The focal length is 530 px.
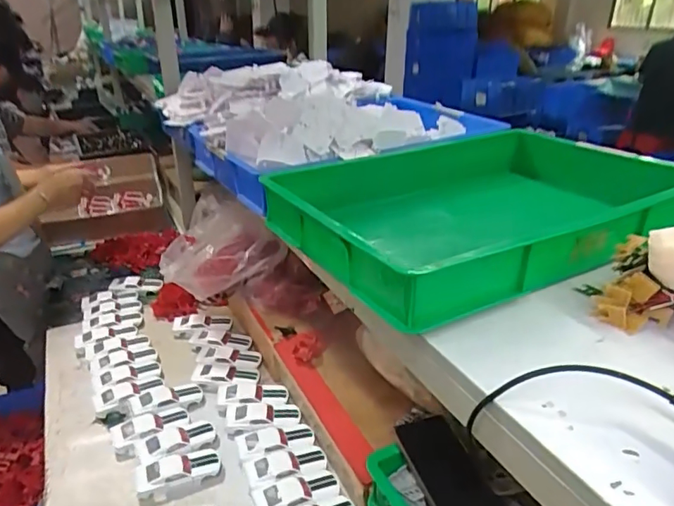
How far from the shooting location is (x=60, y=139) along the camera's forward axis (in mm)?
2505

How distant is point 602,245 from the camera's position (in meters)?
0.66

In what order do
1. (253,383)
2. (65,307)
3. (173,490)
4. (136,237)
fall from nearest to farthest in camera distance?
(173,490) < (253,383) < (65,307) < (136,237)

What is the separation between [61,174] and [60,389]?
55.1 centimetres

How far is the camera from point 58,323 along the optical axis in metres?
1.20

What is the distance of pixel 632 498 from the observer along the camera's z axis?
15.35 inches

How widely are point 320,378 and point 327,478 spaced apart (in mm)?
162

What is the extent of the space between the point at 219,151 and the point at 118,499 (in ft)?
1.89

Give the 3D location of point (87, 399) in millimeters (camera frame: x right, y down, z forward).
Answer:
(-466, 273, 963)

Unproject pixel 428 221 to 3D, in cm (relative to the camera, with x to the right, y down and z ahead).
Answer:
(14.4, -5.0, 84.9)

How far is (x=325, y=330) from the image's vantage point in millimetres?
1035

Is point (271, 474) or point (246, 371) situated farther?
point (246, 371)

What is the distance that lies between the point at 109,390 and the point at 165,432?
0.17 meters

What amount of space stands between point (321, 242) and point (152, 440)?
48.4cm

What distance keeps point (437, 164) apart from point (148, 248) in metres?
0.92

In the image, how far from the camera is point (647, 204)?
2.164ft

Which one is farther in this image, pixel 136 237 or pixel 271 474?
pixel 136 237

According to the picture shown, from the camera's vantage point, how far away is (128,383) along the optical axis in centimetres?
98.8

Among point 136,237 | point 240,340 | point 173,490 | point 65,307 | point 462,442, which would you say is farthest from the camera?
point 136,237

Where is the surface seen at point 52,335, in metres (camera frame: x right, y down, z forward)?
(-0.641, 0.185, 1.156)

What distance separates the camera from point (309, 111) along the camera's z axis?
0.87m

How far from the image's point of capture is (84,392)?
38.69 inches

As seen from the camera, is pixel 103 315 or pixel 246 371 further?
pixel 103 315
